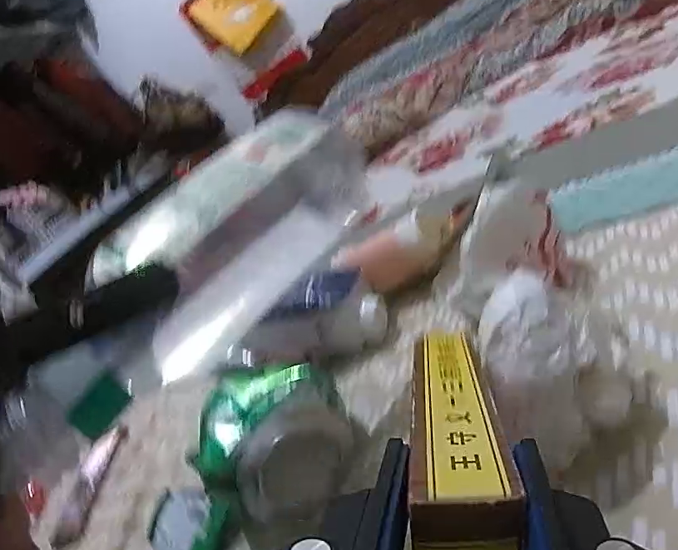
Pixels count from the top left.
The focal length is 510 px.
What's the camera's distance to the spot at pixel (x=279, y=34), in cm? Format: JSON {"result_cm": 226.9}
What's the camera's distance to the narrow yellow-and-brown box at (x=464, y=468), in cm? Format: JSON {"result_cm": 9.3}
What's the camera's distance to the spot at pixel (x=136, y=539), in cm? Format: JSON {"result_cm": 35.0}
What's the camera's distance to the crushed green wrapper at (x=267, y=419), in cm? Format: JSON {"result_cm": 22.8}
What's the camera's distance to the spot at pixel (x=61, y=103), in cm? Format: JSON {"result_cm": 174.8}
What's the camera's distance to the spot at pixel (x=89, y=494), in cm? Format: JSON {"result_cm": 48.1}
